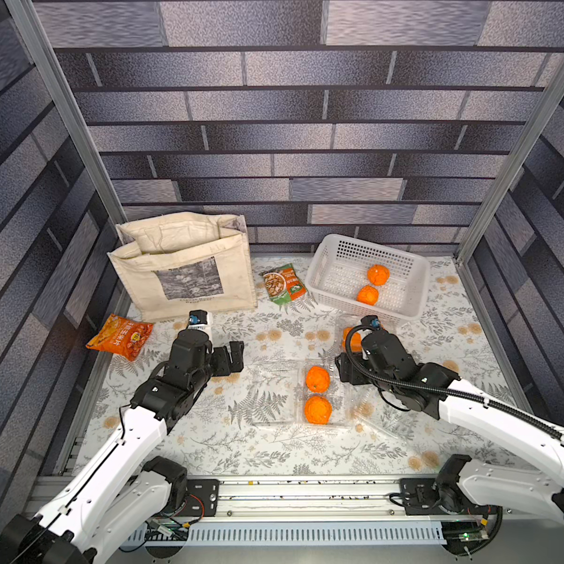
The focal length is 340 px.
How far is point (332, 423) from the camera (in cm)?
86.1
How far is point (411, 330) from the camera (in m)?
1.039
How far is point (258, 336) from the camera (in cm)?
102.5
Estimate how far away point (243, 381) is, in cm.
93.6
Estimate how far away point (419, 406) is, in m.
0.567
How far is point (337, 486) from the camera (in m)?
0.788
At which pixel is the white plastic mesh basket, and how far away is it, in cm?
(403, 297), 111.5 cm
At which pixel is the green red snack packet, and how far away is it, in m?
(286, 290), 1.126 m
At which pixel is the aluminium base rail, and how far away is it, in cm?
(357, 502), 75.6 cm
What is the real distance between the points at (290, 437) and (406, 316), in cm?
44.9
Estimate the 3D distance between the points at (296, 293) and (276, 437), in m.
0.454
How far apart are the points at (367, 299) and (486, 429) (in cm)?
57.2
